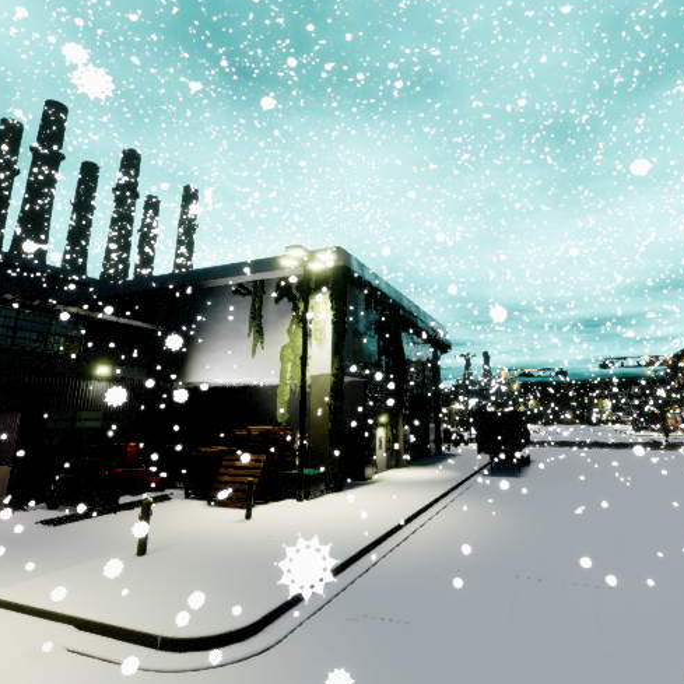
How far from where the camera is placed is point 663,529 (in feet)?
44.7

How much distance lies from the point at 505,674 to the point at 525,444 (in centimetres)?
2717

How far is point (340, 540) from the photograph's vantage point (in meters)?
12.2

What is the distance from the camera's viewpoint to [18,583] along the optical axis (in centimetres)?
962

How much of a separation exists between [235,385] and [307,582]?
88.4ft

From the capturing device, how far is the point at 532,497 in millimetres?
19280

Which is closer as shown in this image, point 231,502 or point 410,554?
point 410,554

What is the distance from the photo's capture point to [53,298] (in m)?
28.5

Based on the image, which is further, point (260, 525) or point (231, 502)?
point (231, 502)

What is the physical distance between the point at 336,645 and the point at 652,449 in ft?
155

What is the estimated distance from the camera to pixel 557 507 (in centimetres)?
1718

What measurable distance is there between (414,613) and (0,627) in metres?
6.81

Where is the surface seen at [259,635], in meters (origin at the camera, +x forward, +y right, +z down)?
(7.56, -1.25, 4.54)

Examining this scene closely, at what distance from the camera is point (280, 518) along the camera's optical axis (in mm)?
14950

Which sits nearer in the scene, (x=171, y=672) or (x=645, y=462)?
(x=171, y=672)

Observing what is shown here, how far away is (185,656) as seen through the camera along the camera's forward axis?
7015 mm

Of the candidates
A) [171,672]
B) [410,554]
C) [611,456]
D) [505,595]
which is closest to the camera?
[171,672]

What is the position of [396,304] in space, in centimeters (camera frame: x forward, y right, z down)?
(2795, 350, -246)

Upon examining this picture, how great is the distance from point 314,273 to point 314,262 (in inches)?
61.0

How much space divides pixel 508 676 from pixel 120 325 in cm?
2064

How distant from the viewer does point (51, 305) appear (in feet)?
61.6

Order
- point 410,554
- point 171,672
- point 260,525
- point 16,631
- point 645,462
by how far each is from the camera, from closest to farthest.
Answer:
point 171,672 < point 16,631 < point 410,554 < point 260,525 < point 645,462

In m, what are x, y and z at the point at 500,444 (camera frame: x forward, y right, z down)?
(25.89, 9.15, 5.77)
